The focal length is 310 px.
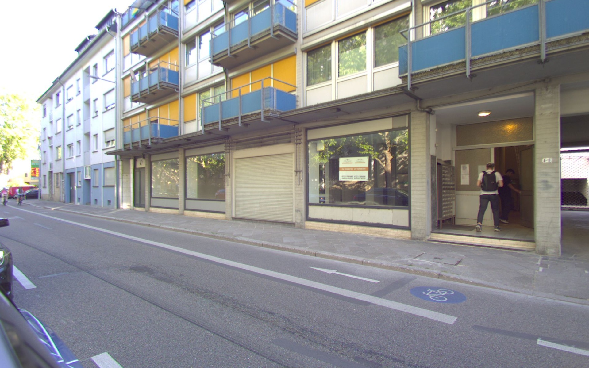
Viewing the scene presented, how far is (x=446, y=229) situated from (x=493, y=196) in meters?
1.37

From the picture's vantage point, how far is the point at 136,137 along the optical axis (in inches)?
637

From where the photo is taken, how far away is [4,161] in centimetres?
7794

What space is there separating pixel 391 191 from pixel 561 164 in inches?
404

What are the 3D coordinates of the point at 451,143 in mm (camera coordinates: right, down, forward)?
(5010, -1194, 9493)

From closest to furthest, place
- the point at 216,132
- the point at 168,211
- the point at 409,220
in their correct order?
1. the point at 409,220
2. the point at 216,132
3. the point at 168,211

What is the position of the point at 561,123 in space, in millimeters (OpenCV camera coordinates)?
(5401, -1150, 6089)

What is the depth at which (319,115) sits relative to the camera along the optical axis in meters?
9.51

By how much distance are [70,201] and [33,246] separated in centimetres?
2781

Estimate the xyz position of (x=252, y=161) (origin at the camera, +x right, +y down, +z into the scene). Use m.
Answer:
(-1.52, -0.84, 12.29)

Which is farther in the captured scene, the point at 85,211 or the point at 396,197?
the point at 85,211

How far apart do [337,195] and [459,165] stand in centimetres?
1020

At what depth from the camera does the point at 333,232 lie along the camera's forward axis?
9.53 m

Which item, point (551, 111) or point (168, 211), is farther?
point (168, 211)

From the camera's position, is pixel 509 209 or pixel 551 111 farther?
pixel 509 209

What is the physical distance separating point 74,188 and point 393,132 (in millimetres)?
32143

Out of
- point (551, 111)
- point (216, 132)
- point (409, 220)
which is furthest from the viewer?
point (216, 132)

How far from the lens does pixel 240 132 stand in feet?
40.2

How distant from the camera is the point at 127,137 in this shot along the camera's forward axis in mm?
17042

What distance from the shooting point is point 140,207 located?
19271 millimetres

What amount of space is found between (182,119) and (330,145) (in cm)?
845

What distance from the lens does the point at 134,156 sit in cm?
1972

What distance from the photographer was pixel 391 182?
53.6 feet
